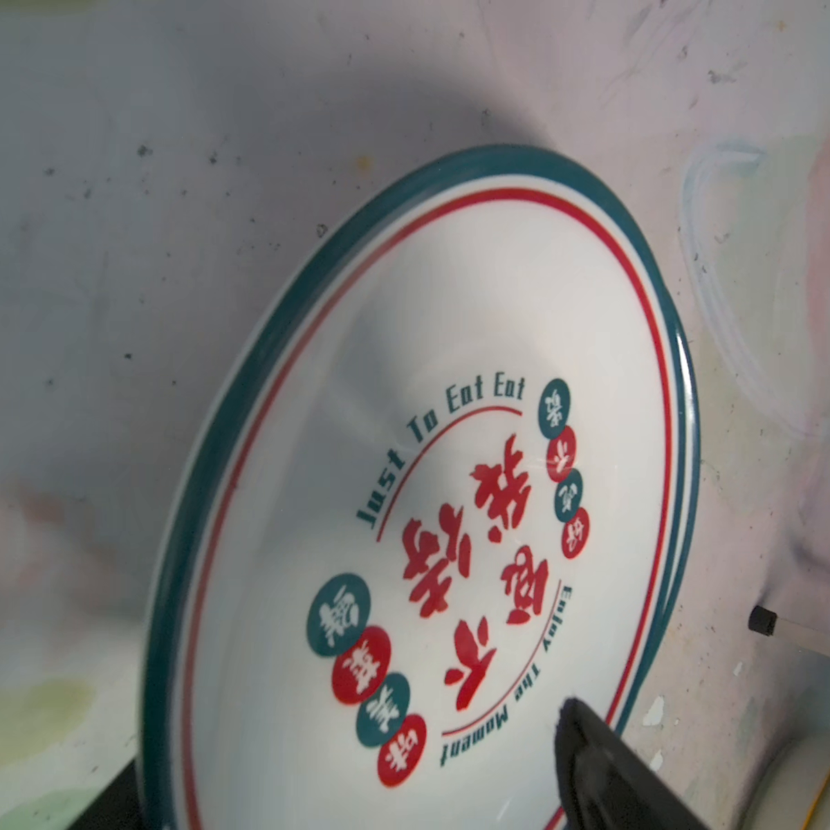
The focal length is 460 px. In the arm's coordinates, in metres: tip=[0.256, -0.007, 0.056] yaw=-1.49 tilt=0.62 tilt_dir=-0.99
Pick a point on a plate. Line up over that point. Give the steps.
Plate: pixel (430, 531)
Going straight down, the gripper lands at: (328, 643)
Gap right in the picture ≈ 0.037 m
Gap up in the picture ≈ 0.018 m
Picture right, in the arm's axes = (cos(yaw), sin(yaw)) = (cos(-1.49), sin(-1.49)) = (0.081, -0.997)
Picture up, in the arm's axes = (-sin(yaw), cos(yaw)) = (0.997, 0.081)
Move = gap right × picture right + gap up × picture up = 0.037 × (0.081, -0.997) + 0.018 × (0.997, 0.081) = (0.021, -0.035) m
Target = tip + move = (0.256, -0.007) + (0.021, -0.035) = (0.277, -0.042) m
Distance to move = √(0.021² + (-0.035)²) = 0.041 m
Already lined up (within 0.02 m)? 0.041 ≥ 0.02, so no
